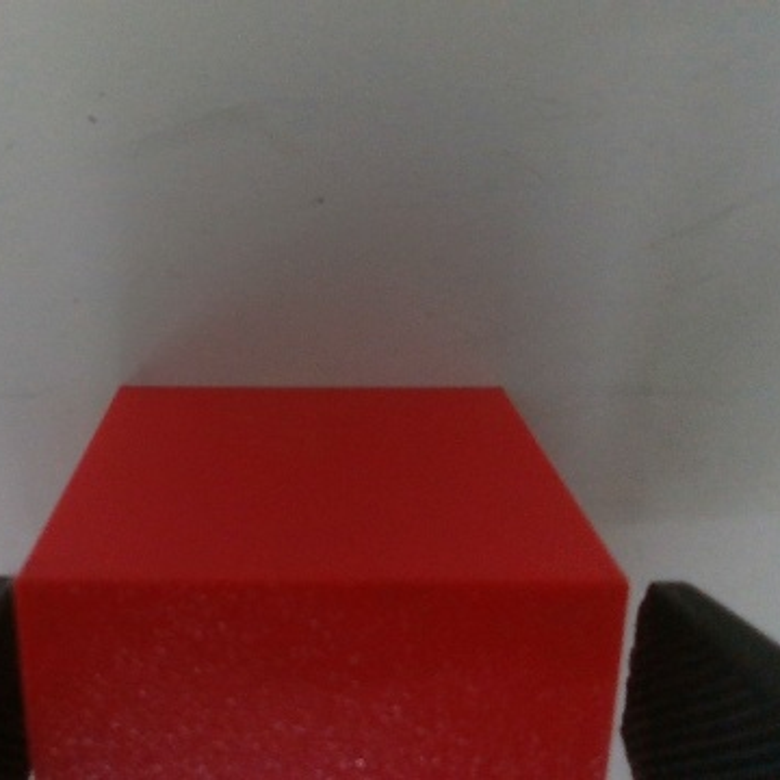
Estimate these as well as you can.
Query: What translation, sideways and vertical only, points the jaws at the cube located at (315, 566) in cm? Answer in JSON. Positive means right and up.
Result: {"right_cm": -0.3, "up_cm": 2.9}
